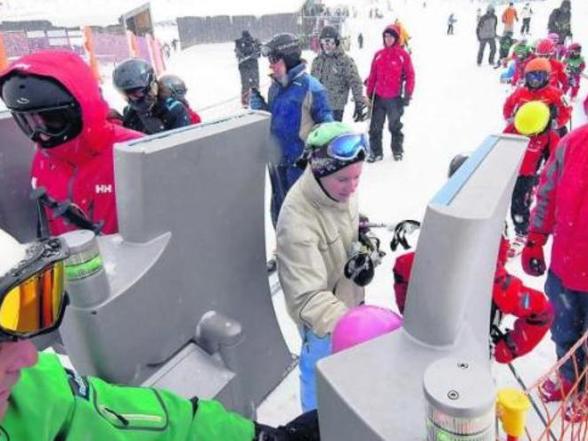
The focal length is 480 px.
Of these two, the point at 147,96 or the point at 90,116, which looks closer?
the point at 90,116

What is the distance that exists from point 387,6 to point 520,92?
52.2 meters

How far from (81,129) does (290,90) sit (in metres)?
2.58

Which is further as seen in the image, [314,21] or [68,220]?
[314,21]

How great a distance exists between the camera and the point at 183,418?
142 centimetres

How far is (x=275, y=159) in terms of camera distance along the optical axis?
14.7 ft

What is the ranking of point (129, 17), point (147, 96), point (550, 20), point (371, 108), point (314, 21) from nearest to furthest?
point (147, 96), point (371, 108), point (550, 20), point (129, 17), point (314, 21)

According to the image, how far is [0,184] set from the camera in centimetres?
276

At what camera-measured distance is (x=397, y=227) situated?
84.7 inches

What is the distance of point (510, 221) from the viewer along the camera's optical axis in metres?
5.39

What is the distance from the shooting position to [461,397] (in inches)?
25.1

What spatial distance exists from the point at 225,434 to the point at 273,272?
289cm

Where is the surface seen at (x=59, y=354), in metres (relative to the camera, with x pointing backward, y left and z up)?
(-3.12, 1.51, -0.86)

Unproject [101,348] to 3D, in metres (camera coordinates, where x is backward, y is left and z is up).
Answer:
(-1.54, 0.61, -0.41)

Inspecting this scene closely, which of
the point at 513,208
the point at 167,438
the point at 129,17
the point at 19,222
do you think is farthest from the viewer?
the point at 129,17

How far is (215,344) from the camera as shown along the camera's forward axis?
190 centimetres

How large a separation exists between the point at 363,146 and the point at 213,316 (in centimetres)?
96

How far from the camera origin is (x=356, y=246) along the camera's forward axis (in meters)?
2.25

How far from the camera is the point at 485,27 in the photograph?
1677 centimetres

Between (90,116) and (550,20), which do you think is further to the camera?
(550,20)

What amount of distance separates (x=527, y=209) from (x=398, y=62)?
352 cm

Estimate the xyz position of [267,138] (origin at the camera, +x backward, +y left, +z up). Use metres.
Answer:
(-2.15, 0.12, 0.37)

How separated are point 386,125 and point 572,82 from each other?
3.98 meters
